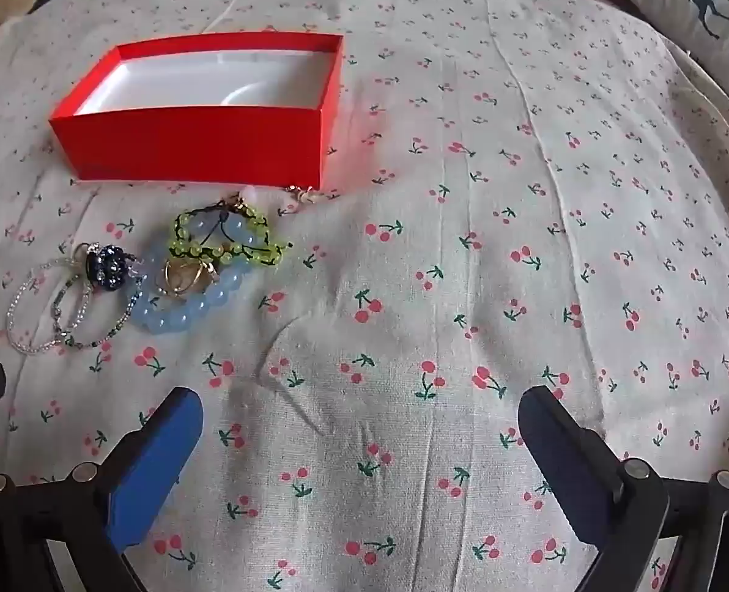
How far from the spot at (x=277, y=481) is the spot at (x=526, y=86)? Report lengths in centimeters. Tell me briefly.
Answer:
The estimated distance from the spot at (x=277, y=481) to the spot at (x=526, y=86) is 33.7 cm.
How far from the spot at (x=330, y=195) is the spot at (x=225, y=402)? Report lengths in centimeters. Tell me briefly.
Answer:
The estimated distance from the spot at (x=330, y=195) to the spot at (x=225, y=402) is 12.1 cm.
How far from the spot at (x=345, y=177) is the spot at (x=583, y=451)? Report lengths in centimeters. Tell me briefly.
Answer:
The estimated distance from the spot at (x=345, y=177) to the spot at (x=583, y=451) is 18.4 cm.
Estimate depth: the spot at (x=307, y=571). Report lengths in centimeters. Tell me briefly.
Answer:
The spot at (x=307, y=571) is at a depth of 11.4 cm.
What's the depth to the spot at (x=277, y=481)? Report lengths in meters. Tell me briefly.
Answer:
Relative to the camera, the spot at (x=277, y=481) sits at a depth of 0.129 m.
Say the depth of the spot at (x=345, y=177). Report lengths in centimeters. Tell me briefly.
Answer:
The z-distance from the camera to the spot at (x=345, y=177) is 20.9 cm.
